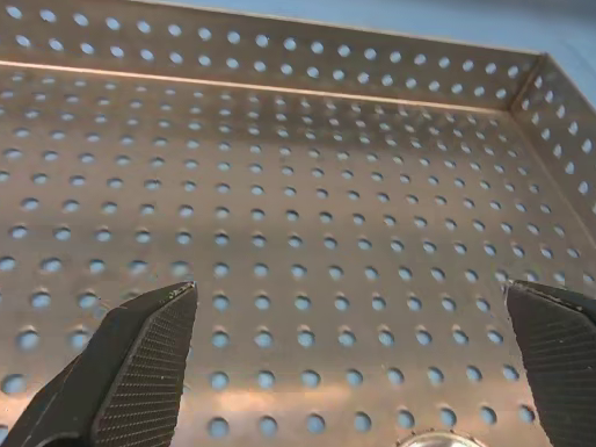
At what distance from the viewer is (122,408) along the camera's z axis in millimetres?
63

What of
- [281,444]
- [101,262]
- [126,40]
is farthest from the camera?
[126,40]

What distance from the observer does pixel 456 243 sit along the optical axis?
24.4cm

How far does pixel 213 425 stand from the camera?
0.16m

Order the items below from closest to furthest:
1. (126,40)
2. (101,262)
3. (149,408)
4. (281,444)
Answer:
(149,408) < (281,444) < (101,262) < (126,40)

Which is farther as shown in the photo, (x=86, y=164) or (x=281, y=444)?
(x=86, y=164)

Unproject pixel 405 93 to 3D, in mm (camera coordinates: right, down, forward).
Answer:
(72, -87, 311)

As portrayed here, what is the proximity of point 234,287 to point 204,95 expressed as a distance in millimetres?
135

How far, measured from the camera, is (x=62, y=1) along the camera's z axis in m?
0.25

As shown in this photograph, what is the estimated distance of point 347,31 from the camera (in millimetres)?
277

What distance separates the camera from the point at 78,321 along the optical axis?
0.595 feet

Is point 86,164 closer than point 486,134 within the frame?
Yes

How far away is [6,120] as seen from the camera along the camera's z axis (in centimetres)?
24.2

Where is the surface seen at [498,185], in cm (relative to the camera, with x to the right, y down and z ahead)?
(12.2, -2.3, 27.8)

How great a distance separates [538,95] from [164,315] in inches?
12.03

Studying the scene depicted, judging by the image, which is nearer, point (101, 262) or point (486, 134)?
point (101, 262)

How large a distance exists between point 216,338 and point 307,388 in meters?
0.04

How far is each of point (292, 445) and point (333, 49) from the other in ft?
0.73

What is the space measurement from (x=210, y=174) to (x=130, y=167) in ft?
0.13

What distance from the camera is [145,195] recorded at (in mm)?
227

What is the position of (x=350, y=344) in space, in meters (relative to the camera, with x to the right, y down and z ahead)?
(0.023, 0.052, 0.195)

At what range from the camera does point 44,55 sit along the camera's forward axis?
267 mm
